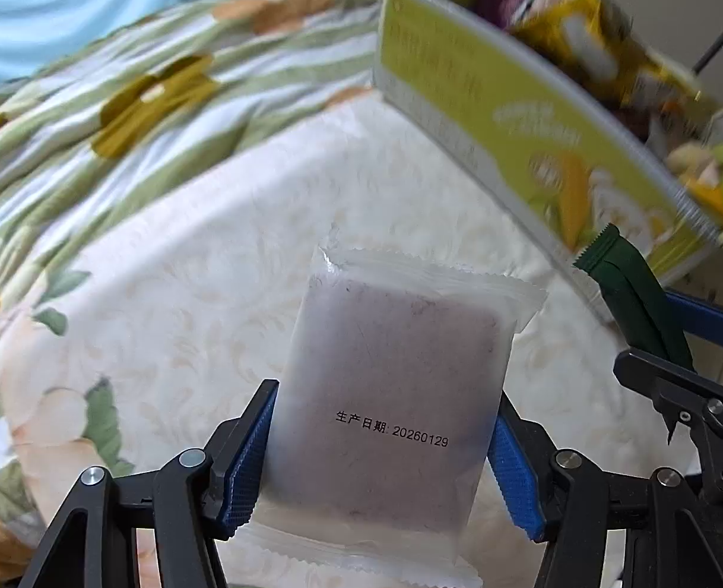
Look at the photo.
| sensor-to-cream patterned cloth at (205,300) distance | 0.213 meters. |
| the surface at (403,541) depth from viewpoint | 0.082 meters. |
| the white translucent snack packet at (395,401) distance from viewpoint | 0.088 meters. |
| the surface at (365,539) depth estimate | 0.081 meters. |
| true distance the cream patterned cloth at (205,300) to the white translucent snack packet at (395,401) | 0.164 meters. |
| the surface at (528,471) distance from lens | 0.069 meters. |
